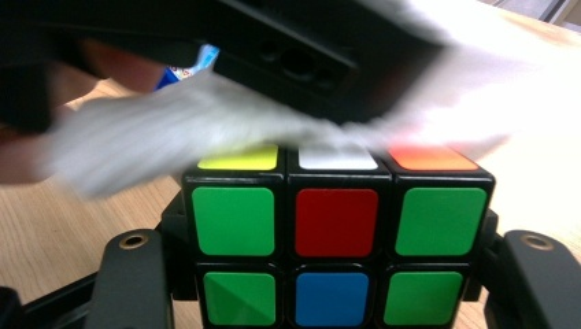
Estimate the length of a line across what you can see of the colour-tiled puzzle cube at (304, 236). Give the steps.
True span ≈ 5.4 cm
Edge pixels: (191, 236), (480, 236)
Span in pixels = 480 - 191 = 289 px
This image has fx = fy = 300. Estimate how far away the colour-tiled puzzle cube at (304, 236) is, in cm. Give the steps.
Depth = focal length * true span / span in pixels = 300 * 5.4 / 289 = 5.6 cm
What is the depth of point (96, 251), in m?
0.157
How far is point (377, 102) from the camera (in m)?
0.063
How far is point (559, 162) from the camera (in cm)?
21.1
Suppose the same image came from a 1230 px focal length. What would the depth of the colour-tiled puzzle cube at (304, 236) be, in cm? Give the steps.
Depth = focal length * true span / span in pixels = 1230 * 5.4 / 289 = 23.0 cm
